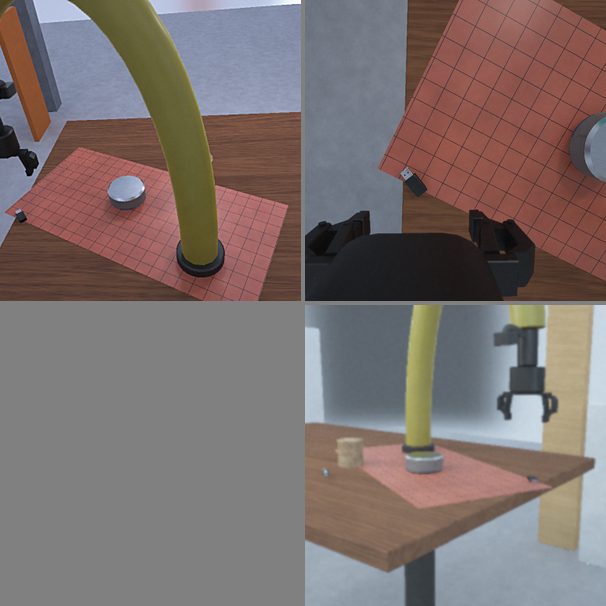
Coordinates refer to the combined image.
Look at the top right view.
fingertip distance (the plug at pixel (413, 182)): 11.5 cm
